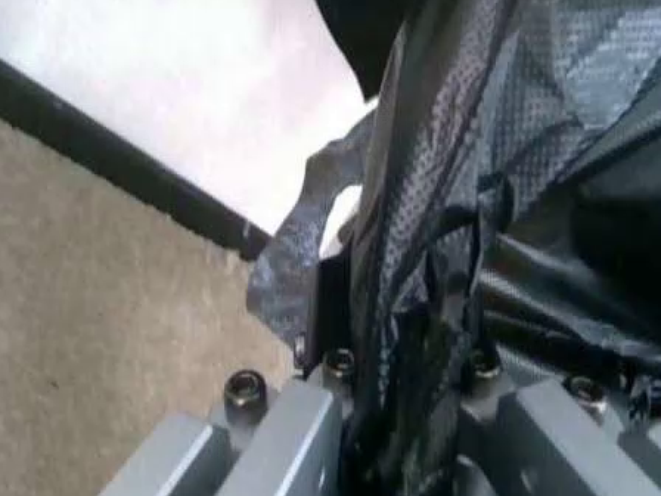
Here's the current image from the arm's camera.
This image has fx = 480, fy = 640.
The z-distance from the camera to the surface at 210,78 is 46.0 centimetres.
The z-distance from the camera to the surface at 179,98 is 47.3 centimetres.
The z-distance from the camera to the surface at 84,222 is 50.0 centimetres.
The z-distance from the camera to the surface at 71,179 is 50.1 centimetres.
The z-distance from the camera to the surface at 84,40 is 41.9 centimetres.
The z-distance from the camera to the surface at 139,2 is 39.8 centimetres.
